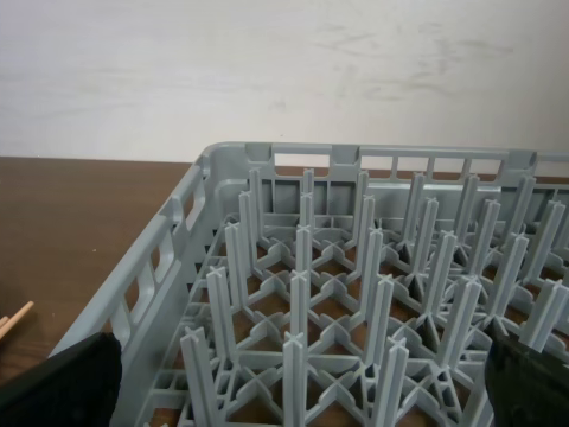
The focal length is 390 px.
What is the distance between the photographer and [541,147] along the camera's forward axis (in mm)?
570

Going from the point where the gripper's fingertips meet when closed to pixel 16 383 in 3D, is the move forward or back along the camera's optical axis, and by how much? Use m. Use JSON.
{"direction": "back", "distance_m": 0.026}

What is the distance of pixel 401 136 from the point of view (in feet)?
1.929

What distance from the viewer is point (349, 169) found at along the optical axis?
16.70 inches

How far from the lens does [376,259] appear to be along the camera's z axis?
11.53 inches

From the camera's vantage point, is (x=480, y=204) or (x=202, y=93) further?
(x=202, y=93)

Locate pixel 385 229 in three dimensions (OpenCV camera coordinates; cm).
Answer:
(11.8, 1.9, 44.3)

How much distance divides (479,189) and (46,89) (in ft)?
2.124

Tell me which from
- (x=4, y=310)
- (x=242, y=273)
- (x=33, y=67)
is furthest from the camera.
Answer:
(x=33, y=67)

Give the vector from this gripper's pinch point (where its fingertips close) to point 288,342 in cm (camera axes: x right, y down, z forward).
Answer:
(-0.2, 3.5, 11.3)

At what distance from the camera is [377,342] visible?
267mm

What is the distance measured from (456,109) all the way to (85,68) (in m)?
0.563

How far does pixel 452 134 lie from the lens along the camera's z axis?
57.6 centimetres

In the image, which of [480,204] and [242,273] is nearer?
[242,273]

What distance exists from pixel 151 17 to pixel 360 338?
20.27 inches

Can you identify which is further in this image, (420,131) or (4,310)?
(420,131)

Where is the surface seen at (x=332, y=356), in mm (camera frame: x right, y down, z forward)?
(35, 105, 280)

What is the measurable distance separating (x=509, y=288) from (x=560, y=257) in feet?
0.417

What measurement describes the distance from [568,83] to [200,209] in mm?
535

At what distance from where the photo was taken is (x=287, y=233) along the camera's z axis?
0.428 metres

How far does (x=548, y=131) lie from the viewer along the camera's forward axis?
1.826 feet

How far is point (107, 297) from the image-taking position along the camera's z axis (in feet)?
0.711

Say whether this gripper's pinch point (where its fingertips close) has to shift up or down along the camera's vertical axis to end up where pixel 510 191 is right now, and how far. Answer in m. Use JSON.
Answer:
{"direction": "up", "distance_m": 0.059}

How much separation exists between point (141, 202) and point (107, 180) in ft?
0.328

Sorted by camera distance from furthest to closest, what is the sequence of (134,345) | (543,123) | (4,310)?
(543,123)
(4,310)
(134,345)

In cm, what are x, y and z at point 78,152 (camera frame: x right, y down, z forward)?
(-34.8, -10.4, 66.5)

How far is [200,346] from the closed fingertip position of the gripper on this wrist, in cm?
12.1
